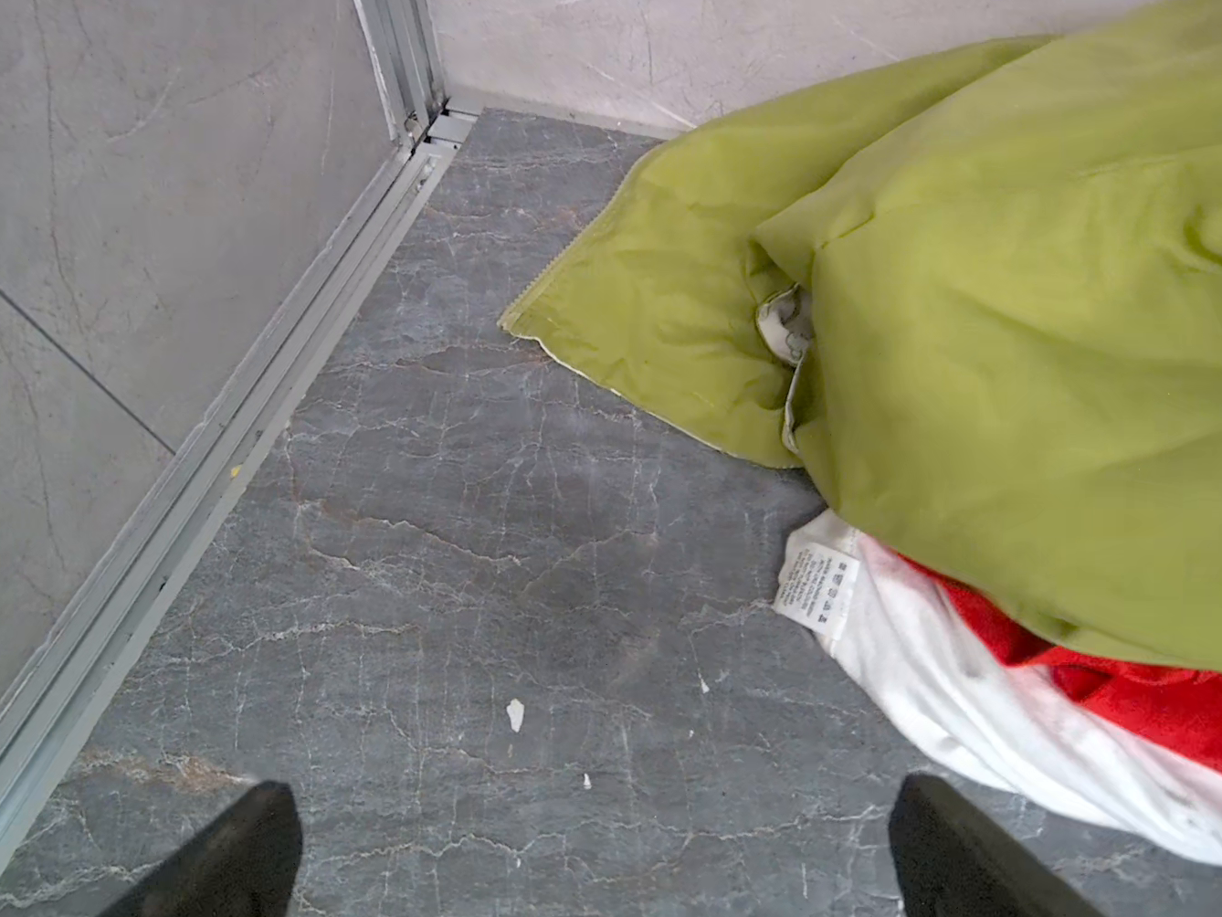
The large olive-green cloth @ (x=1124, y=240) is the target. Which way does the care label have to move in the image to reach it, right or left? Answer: Right
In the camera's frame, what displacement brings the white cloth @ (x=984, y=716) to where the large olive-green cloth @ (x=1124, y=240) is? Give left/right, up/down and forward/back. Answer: Right by 0.039 m / up by 0.146 m / back by 0.010 m
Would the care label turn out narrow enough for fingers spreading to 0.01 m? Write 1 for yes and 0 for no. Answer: 0
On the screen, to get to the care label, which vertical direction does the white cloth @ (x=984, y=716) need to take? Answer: Up
